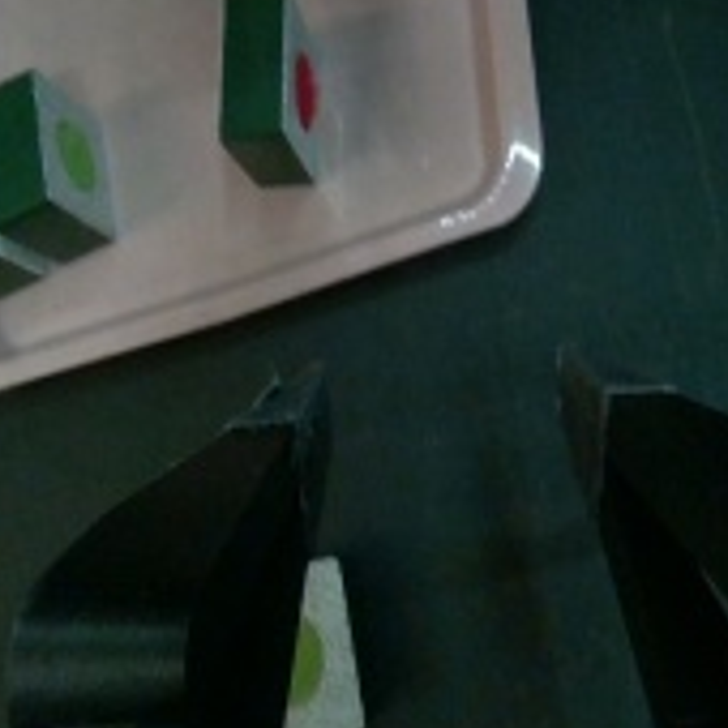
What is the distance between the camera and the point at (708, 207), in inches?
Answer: 8.4in
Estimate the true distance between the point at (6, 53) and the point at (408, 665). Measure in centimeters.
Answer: 24.7cm
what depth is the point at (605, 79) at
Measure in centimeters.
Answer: 22.7cm
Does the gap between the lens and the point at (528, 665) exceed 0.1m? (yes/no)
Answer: yes
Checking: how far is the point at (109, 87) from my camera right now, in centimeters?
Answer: 27.2cm
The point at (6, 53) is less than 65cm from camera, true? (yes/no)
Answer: yes
